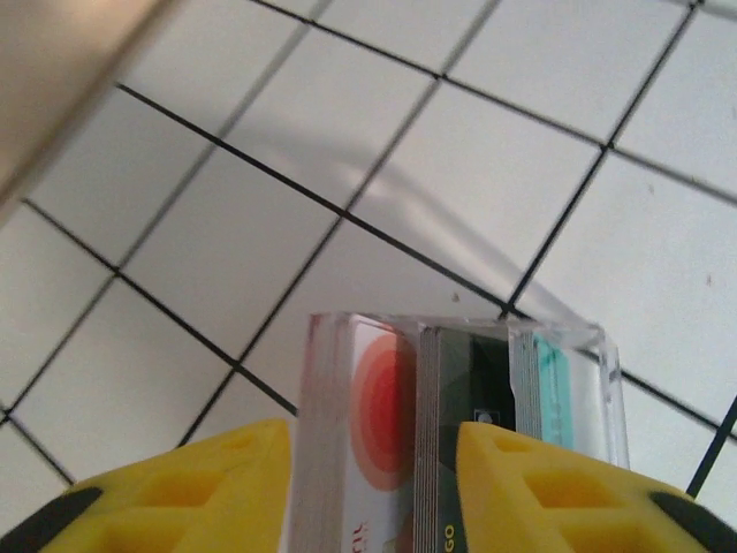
**Question:** Roughly how far is the spot at pixel (439, 108) from the spot at pixel (274, 427) in the actual scene, in cm? Tell me briefly.
**Answer:** Just about 22.1cm.

**Question:** Roughly how far is the spot at pixel (397, 280) from the spot at pixel (517, 89) in the actual scene, in cm? Tell me briefly.
**Answer:** Just about 12.8cm.

**Question:** Roughly how far is the spot at pixel (547, 355) from the spot at pixel (615, 293) in the actual scene, in cm? Tell me briefly.
**Answer:** Just about 7.5cm.

